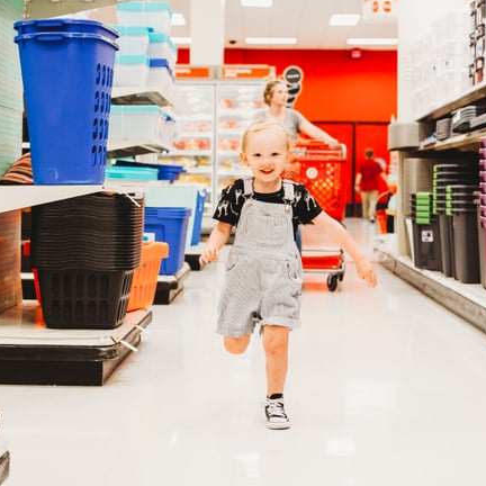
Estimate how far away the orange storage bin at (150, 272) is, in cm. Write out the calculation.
Opposite edges: (156, 240), (138, 311)
Real size ~ 36.5 cm
Size in the image = sqrt((156 - 138)**2 + (311 - 240)**2) = 73 px
Focal length ~ 740 px
Distance = focal length * real size / size in the image = 740 * 36.5 / 73 = 370.0 cm
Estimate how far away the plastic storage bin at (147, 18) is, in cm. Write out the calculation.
Opposite edges: (115, 12), (172, 18)
Real size ~ 35.8 cm
Size in the image = sqrt((172 - 115)**2 + (18 - 12)**2) = 57 px
Distance = focal length * real size / size in the image = 740 * 35.8 / 57 = 464.8 cm
